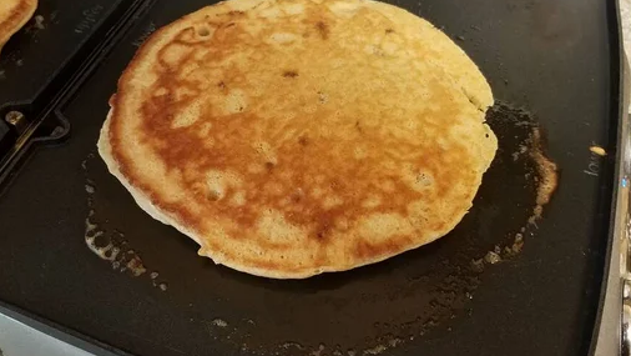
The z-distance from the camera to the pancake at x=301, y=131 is 16.4 inches.
